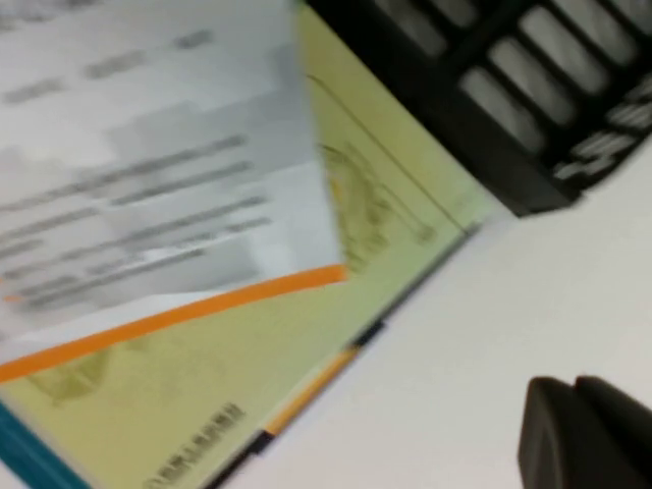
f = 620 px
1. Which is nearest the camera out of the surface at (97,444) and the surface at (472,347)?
surface at (97,444)
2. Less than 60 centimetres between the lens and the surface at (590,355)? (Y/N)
Y
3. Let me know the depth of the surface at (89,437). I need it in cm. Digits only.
22.6
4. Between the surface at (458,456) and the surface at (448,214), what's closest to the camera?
surface at (448,214)
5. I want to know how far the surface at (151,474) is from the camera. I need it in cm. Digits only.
22.9
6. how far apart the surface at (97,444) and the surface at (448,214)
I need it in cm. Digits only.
15.8
